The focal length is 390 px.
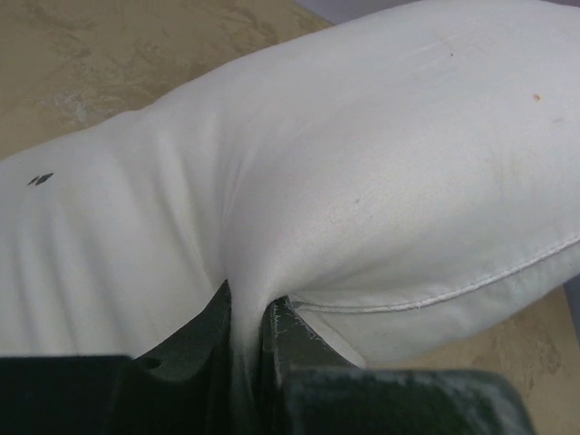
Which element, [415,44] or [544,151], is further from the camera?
[415,44]

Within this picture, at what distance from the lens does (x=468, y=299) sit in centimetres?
17.6

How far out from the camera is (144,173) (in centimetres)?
18.2

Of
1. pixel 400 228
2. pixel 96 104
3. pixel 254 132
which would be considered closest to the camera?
pixel 400 228

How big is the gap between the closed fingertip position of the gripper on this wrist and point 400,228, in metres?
0.060

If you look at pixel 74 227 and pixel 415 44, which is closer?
pixel 74 227

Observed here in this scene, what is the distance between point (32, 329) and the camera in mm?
161

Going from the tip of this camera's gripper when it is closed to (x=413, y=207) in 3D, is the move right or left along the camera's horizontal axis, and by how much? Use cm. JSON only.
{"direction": "right", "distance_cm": 6.2}

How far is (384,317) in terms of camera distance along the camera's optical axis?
168 millimetres

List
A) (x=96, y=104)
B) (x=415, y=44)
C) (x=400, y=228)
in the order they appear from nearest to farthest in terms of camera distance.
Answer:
1. (x=400, y=228)
2. (x=415, y=44)
3. (x=96, y=104)

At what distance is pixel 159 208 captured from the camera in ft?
0.573

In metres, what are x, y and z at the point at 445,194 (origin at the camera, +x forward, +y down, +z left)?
(0.160, -0.009, -0.063)

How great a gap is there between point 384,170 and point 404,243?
30 mm

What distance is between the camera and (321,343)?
3.39 inches

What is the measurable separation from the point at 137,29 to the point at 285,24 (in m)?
0.250

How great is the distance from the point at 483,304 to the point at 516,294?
1.7cm

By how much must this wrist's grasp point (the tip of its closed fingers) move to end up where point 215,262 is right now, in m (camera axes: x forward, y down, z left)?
(0.017, -0.006, 0.019)

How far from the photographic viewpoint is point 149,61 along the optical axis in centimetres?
46.8

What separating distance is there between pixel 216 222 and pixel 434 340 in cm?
11.2

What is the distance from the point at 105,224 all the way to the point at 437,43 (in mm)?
189

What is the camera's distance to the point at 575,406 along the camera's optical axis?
65.6cm

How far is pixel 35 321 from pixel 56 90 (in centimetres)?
32.2

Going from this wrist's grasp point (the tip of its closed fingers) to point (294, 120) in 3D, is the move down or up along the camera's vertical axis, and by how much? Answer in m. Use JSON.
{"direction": "up", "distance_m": 0.070}

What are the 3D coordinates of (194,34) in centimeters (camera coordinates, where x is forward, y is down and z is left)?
(52.0, -24.6, 12.9)

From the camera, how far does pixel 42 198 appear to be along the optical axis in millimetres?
183

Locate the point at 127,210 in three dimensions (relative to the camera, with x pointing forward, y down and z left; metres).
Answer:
(0.175, -0.003, 0.074)

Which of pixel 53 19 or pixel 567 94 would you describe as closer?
pixel 567 94
